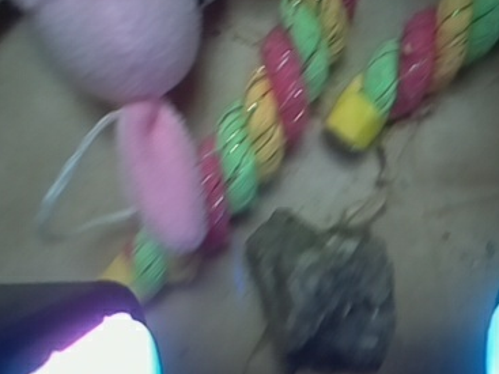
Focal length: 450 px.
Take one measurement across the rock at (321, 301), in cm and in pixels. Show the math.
True size ≈ 3.1 cm
Opposite edges: (317, 231), (326, 370)
Size in pixels = sqrt((326 - 317)^2 + (370 - 231)^2) = 139 px
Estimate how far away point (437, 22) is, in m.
0.10
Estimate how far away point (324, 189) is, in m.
0.12
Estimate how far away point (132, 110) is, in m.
0.09
